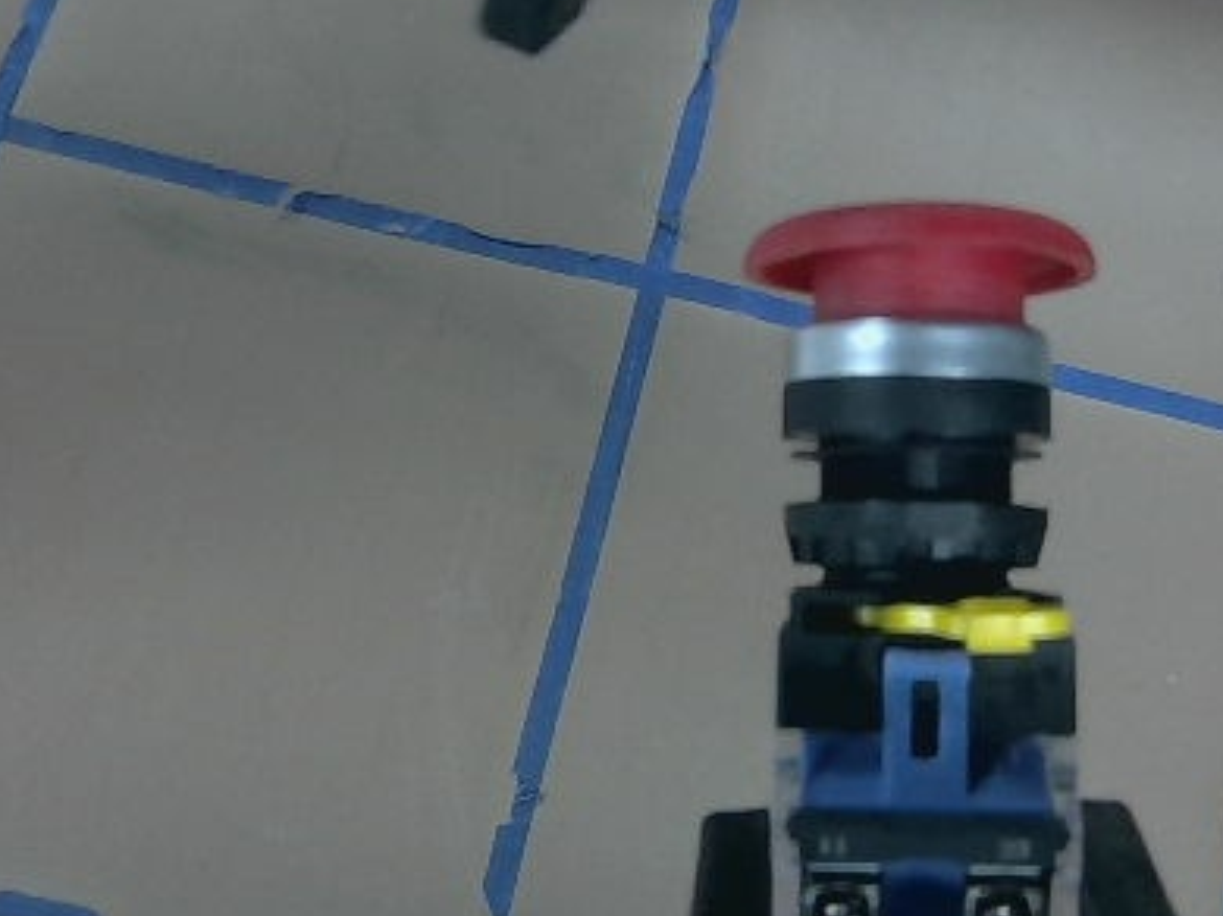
Before I do anything, I need to know how wide the red cap is.
(a) 0.012 m
(b) 0.023 m
(a) 0.012 m
What is the depth value of the red cap?
(a) 0.042 m
(b) 0.080 m
(c) 0.152 m
(d) 0.290 m
(c) 0.152 m
Whats the length of the red cap
(a) 0.037 m
(b) 0.067 m
(a) 0.037 m
